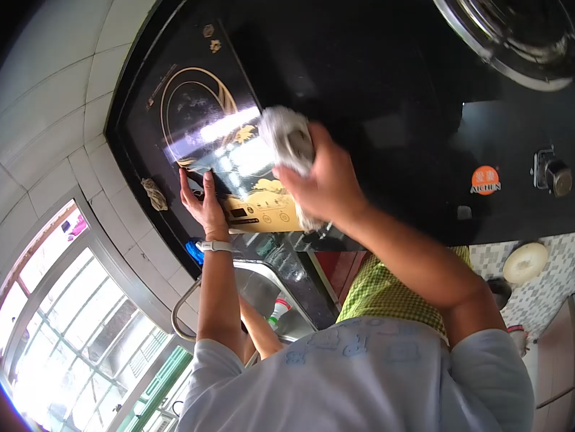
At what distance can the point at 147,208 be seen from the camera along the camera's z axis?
0.733 meters

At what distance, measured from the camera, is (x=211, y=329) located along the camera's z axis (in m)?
0.323

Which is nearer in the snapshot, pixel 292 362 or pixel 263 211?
pixel 292 362

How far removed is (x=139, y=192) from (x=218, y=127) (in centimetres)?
60.9

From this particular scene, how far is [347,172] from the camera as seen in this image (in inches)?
8.83

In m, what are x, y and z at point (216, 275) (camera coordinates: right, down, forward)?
(-0.130, 0.106, 0.379)

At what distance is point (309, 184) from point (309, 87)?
0.825m

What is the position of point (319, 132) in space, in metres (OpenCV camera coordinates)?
(0.034, -0.092, 0.230)

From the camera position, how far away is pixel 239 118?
28.1cm

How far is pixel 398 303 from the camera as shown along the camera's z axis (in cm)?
34.5

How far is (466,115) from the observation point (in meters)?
0.397

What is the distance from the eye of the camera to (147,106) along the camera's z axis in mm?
366

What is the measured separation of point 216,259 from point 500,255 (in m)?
1.463

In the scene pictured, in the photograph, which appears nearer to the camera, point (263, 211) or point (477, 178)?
point (477, 178)

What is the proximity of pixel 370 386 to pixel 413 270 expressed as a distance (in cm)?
13.6

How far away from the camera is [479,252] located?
0.928 metres

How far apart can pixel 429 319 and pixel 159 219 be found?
90.1 cm

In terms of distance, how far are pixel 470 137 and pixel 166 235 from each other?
3.455 feet

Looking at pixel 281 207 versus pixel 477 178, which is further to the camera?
pixel 281 207

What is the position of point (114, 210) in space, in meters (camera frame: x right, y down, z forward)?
(-0.631, -0.022, 0.622)

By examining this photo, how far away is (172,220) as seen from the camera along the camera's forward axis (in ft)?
2.551
